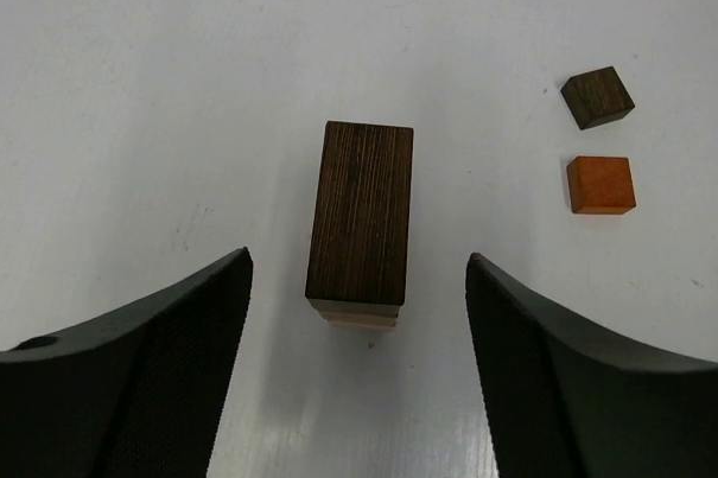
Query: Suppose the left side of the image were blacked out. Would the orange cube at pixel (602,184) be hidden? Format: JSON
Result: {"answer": "no"}
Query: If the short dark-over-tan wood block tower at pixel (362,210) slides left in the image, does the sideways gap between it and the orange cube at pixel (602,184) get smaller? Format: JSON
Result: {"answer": "no"}
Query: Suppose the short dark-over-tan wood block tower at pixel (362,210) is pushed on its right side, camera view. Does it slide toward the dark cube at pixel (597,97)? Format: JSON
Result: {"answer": "no"}
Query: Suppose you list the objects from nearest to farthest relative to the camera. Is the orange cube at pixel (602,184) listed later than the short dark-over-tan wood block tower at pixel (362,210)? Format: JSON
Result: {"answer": "yes"}
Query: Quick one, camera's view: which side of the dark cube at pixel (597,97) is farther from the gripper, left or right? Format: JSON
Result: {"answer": "right"}
